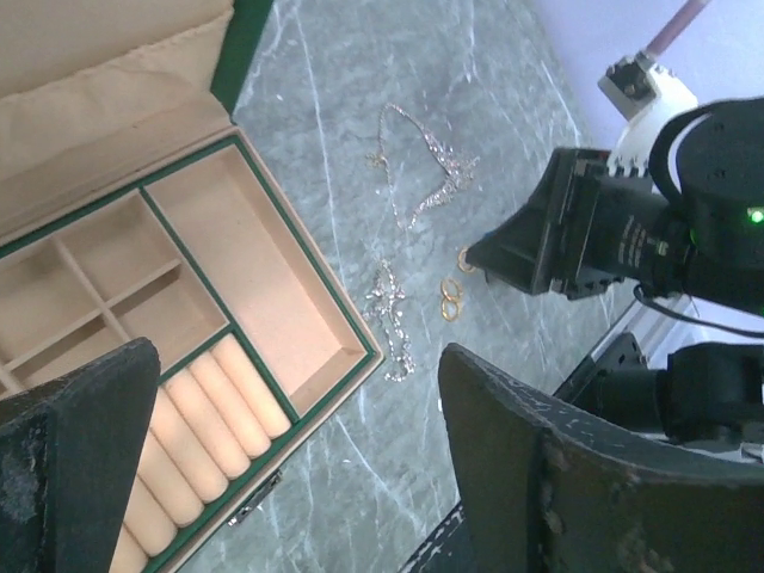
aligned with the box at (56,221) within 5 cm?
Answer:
nope
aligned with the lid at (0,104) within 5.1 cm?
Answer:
nope
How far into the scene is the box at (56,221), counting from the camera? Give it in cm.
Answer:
23.6
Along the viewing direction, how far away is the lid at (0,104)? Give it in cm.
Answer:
18.8
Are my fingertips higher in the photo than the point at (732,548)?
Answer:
yep
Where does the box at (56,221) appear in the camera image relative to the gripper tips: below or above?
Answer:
above
